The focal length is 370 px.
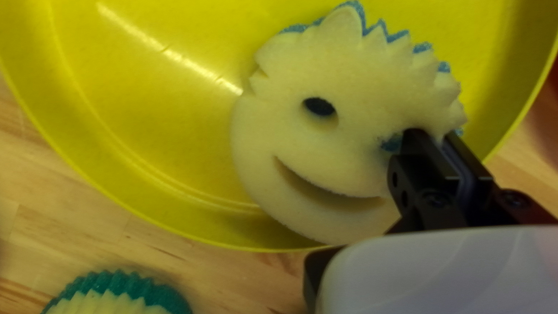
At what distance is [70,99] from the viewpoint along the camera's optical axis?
193 mm

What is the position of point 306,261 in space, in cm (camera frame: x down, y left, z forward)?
(2.9, -0.8, 10.3)

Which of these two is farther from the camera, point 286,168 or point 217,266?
point 217,266

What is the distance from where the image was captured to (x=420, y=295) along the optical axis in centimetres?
6.6

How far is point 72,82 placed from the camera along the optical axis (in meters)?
0.19

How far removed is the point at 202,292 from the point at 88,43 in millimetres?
177

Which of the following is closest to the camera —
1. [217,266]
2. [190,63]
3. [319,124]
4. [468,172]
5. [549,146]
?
[468,172]

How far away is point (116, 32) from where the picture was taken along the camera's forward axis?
0.18m

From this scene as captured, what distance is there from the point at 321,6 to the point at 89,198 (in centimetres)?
17.7

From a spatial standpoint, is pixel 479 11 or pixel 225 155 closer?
pixel 479 11

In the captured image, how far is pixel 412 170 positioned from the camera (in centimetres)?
13.4

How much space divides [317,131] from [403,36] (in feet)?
0.17

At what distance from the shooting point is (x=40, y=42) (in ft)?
0.59

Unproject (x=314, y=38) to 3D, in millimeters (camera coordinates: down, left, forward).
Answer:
(-44, -13, 138)

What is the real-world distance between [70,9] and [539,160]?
0.864 ft

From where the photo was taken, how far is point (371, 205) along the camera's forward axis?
176 mm

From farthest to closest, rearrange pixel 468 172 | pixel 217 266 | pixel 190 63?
pixel 217 266 > pixel 190 63 > pixel 468 172

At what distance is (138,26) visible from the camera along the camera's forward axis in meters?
0.18

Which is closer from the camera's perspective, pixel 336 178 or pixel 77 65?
pixel 336 178

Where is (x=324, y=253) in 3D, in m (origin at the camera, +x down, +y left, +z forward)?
(0.027, -0.013, 0.104)

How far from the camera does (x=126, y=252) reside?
25.0cm

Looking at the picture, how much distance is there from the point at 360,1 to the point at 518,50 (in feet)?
0.25

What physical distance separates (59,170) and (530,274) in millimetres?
235
